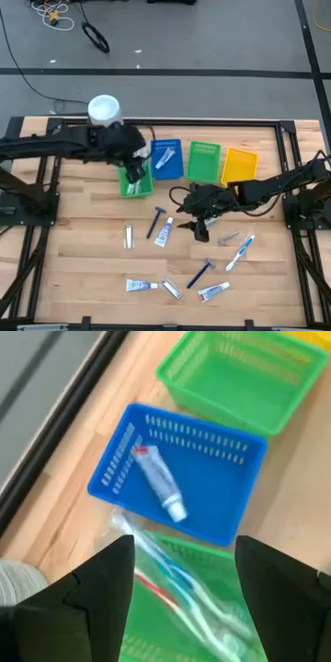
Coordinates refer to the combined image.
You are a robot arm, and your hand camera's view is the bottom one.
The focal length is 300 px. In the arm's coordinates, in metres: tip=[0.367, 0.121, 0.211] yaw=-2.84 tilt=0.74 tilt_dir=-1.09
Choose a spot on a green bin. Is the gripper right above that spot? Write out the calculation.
Green bin: at (185, 616)
Where the gripper would land: (204, 591)
Offset right in the picture ≈ -0.018 m
Offset up in the picture ≈ -0.022 m
Picture right, in the arm's axes = (cos(yaw), sin(yaw)) = (cos(-2.84), sin(-2.84)) = (-0.955, -0.297)
Picture up, in the arm's axes = (-sin(yaw), cos(yaw)) = (0.297, -0.955)
Move = offset right × picture right + offset up × picture up = -0.018 × (-0.955, -0.297) + (-0.022) × (0.297, -0.955) = (0.011, 0.026) m
Target = tip + move = (0.367, 0.121) + (0.011, 0.026) = (0.378, 0.147) m
Length of the move = √(0.011² + 0.026²) = 0.028 m
Lined up (within 0.02 m)? 0.028 ≥ 0.02, so no
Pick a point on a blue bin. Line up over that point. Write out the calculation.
Blue bin: at (221, 491)
Where the gripper would land: (204, 591)
Offset right in the picture ≈ 0.024 m
Offset up in the picture ≈ 0.109 m
Picture right, in the arm's axes = (cos(yaw), sin(yaw)) = (cos(-2.84), sin(-2.84)) = (-0.955, -0.297)
Picture up, in the arm's axes = (-sin(yaw), cos(yaw)) = (0.297, -0.955)
Move = offset right × picture right + offset up × picture up = 0.024 × (-0.955, -0.297) + 0.109 × (0.297, -0.955) = (0.009, -0.111) m
Target = tip + move = (0.367, 0.121) + (0.009, -0.111) = (0.376, 0.010) m
Length of the move = √(0.009² + (-0.111)²) = 0.111 m
Lined up already (within 0.02 m)? 0.111 ≥ 0.02, so no
